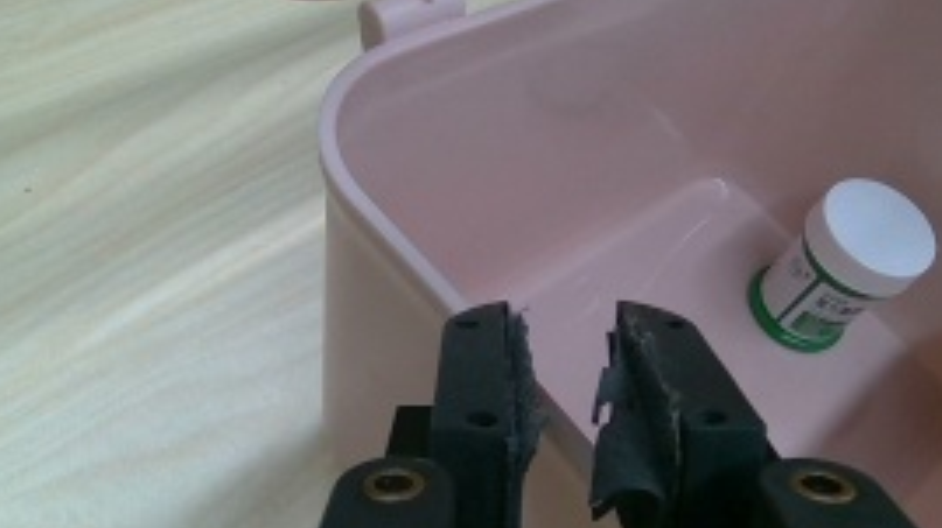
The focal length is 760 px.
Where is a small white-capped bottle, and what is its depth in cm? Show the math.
Position in the image: (859, 253)
Edge pixels: (772, 337), (908, 201)
Size in the image = sqrt((908 - 772)**2 + (337 - 201)**2) = 192 px
True size ~ 6.5 cm
Distance from the camera = focal length * true size / size in the image = 760 * 6.5 / 192 = 25.7 cm
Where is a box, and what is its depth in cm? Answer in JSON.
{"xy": [590, 138], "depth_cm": 22.3}
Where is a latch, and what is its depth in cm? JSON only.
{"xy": [425, 5], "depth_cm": 13.5}
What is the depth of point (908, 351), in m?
0.29
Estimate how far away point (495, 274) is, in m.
0.26
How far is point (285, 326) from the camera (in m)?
0.25
